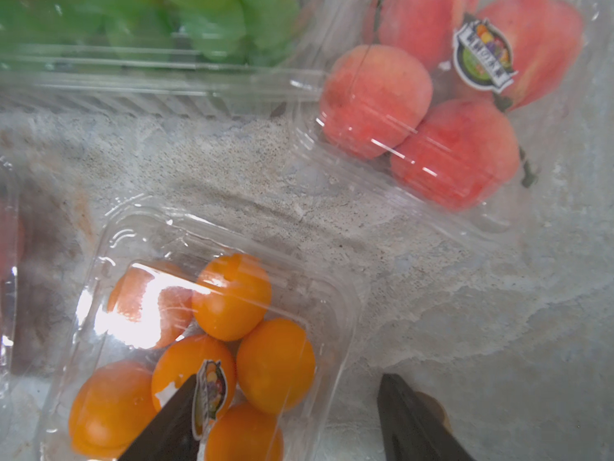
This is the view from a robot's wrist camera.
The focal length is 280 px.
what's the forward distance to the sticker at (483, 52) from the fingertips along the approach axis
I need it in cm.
Roughly 5.6 cm.

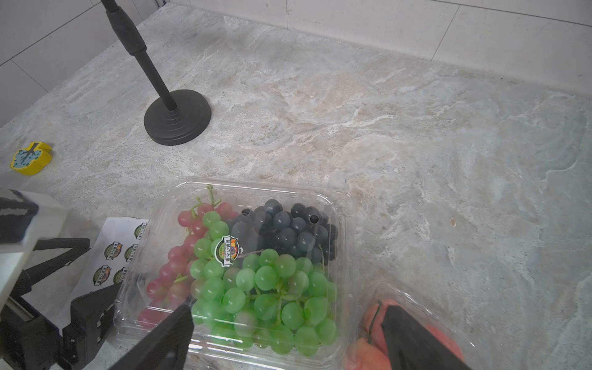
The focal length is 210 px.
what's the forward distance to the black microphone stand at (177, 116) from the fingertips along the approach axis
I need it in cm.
Roughly 31.2 cm.

